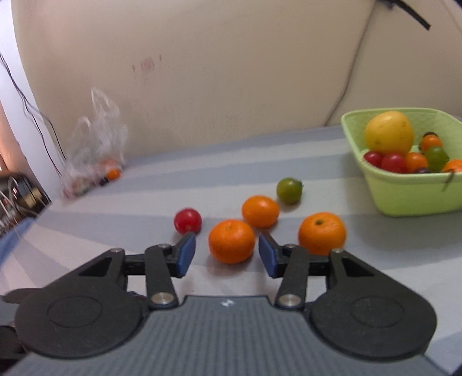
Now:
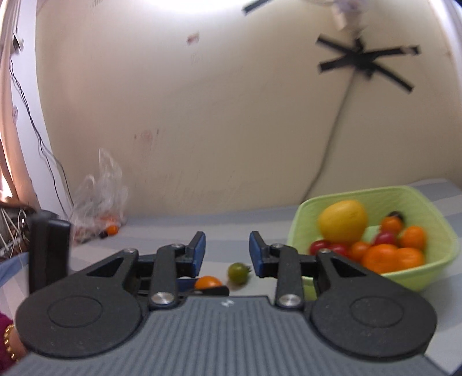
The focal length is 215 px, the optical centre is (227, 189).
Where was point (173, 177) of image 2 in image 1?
[179, 105]
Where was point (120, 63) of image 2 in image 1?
out of view
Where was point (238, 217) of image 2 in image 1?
[259, 141]
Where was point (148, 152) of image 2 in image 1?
[149, 81]
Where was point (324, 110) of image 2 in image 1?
[347, 32]
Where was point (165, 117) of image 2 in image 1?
[169, 41]
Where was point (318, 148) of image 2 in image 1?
[341, 69]
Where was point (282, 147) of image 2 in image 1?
[305, 65]
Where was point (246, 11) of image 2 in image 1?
out of view
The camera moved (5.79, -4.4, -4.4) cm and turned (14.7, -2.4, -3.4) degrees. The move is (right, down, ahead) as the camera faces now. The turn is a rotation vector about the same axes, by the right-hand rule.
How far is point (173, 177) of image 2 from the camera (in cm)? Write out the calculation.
Match in image 1: (179, 105)
Lens distortion: too large to triangulate
Estimated depth ~ 53.2 cm
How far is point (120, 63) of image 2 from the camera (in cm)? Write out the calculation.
Match in image 1: out of view, so can't triangulate
Estimated depth ~ 45.9 cm
